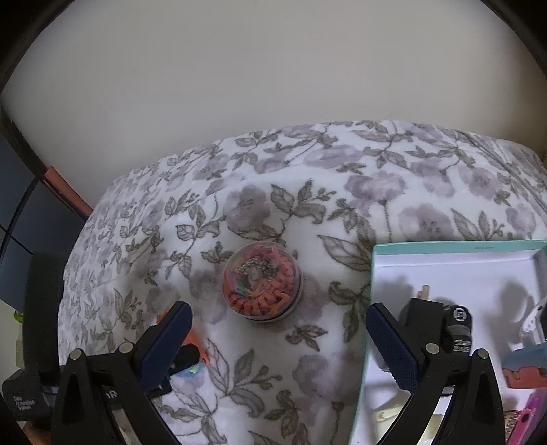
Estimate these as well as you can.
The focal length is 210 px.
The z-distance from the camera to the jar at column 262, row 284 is 174 millimetres.
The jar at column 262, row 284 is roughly 67 millimetres across.
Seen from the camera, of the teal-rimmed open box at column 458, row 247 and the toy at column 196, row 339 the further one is the toy.
